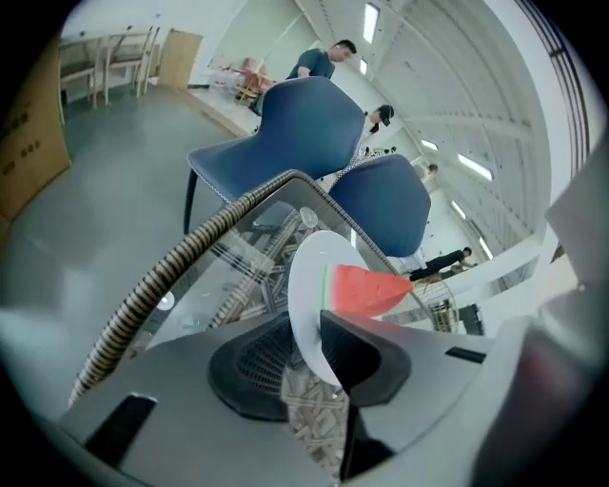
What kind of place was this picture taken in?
It's a large indoor room with white walls, a grey floor and bright ceiling lights.
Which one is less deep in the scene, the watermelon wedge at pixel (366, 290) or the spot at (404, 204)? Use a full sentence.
Of the watermelon wedge at pixel (366, 290) and the spot at (404, 204), nearest the camera position is the watermelon wedge at pixel (366, 290).
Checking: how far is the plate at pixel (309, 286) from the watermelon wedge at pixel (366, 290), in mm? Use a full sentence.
Between the plate at pixel (309, 286) and the watermelon wedge at pixel (366, 290), the distance is 50 mm.
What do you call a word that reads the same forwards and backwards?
A palindrome
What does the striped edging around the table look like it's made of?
Woven wicker or rattan
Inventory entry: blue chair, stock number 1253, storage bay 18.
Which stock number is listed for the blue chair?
The blue chair is listed under stock number 1253.
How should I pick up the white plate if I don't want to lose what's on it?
Grip it gently by the rim and keep it level so the food doesn't slide off.
